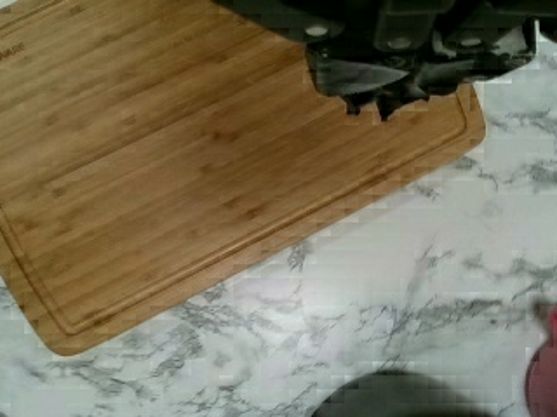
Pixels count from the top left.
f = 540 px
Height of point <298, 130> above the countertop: 0.015 meters
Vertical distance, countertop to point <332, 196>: 0.016 meters
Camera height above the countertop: 0.453 meters
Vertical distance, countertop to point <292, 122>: 0.015 meters
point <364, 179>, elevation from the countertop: 0.017 meters
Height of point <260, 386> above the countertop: 0.000 meters
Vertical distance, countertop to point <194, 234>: 0.016 meters
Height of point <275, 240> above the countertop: 0.015 meters
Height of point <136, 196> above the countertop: 0.015 meters
